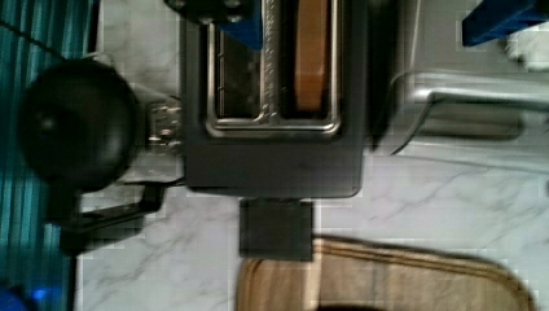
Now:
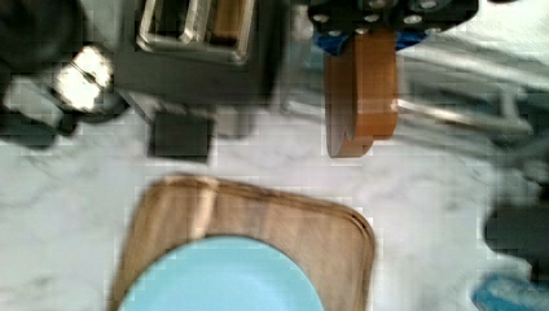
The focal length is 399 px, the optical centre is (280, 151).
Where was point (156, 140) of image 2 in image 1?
[247, 239]
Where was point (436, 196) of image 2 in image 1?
out of view
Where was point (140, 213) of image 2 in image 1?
[243, 283]
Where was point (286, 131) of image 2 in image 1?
[400, 170]
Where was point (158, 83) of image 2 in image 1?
[238, 179]
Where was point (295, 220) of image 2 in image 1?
[426, 284]
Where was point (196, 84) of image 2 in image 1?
[283, 175]
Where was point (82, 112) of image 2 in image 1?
[168, 184]
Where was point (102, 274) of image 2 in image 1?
out of view
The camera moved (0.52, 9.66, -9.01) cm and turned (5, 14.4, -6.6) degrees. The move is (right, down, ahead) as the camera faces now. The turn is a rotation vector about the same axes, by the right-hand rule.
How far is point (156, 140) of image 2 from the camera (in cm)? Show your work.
Match in image 1: (247, 239)
Lens distortion: small
With the camera's turn undone = (247, 239) rotated by (-5, -14.4, 6.6) degrees = (126, 272)
Parallax in y = 272 - 140 = 132 px
Pixels from centre = 272 - 151 = 121 px
Depth = (focal length * move down - pixels from centre * move ahead) / parallax = (399 * 9.66 - 121 * (-9.01)) / 132 = (3854.34 - (-1090.21)) / 132 = 4944.55 / 132 = 37.5 cm
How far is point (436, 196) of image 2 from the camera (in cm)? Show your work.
Match in image 1: out of view, so can't triangulate
Depth ≈ 56.0 cm
